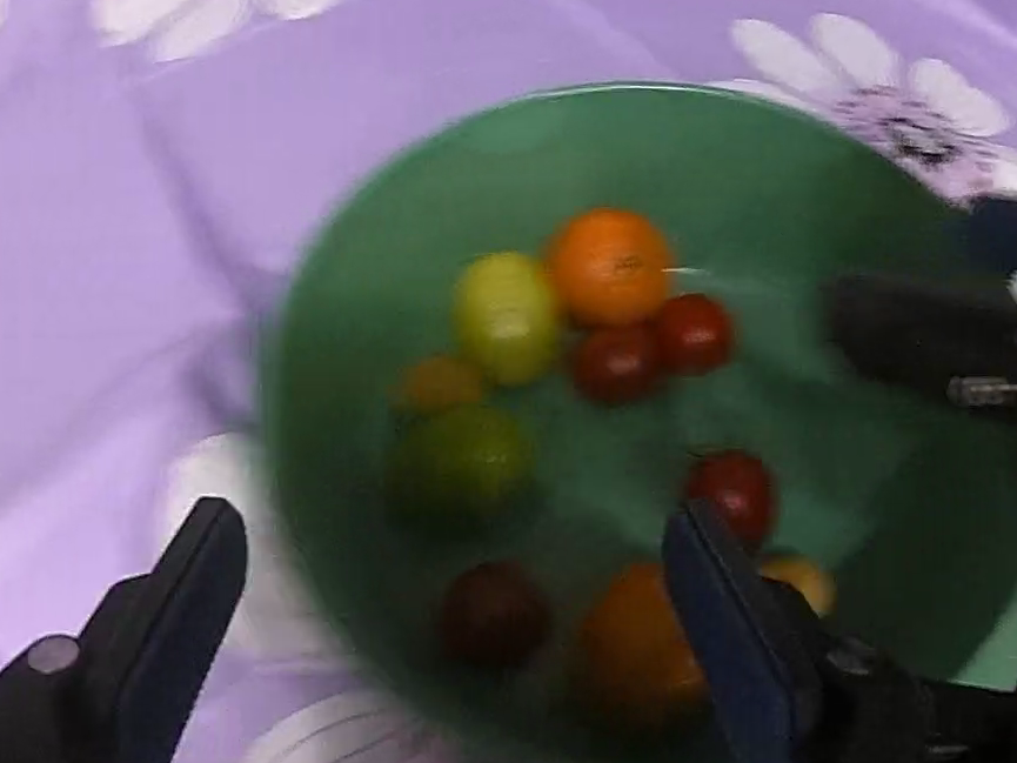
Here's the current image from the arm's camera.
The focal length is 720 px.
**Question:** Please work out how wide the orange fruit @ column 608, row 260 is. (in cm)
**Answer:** 4.2

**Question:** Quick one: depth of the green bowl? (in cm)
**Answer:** 17.5

